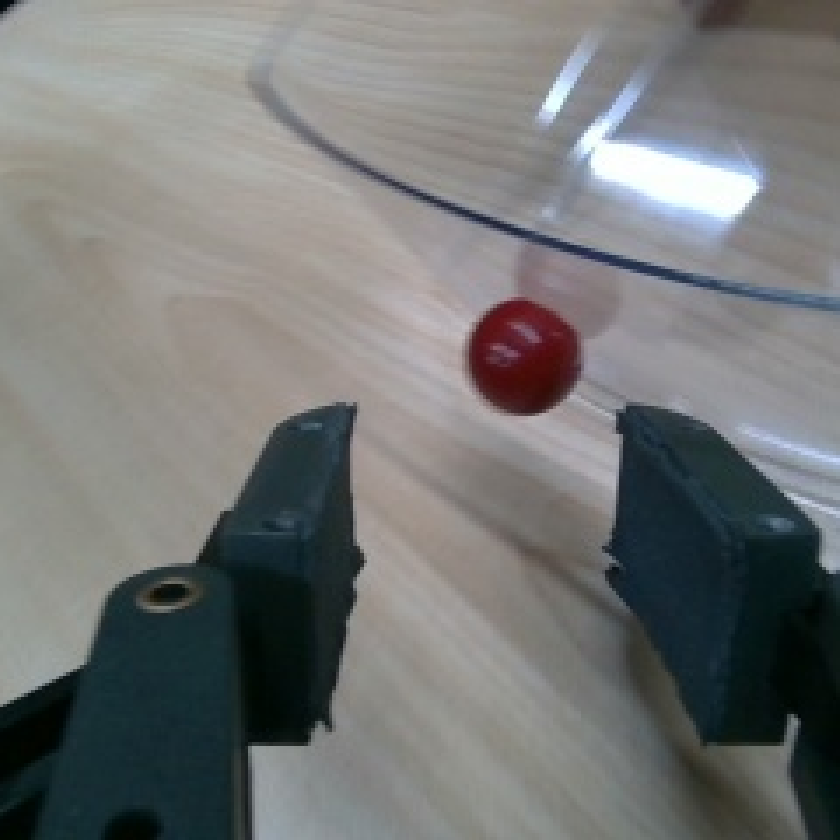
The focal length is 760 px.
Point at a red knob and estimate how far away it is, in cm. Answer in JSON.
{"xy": [523, 355], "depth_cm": 10.2}
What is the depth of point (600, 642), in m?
0.116
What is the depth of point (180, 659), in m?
0.059
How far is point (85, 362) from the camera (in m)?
0.205
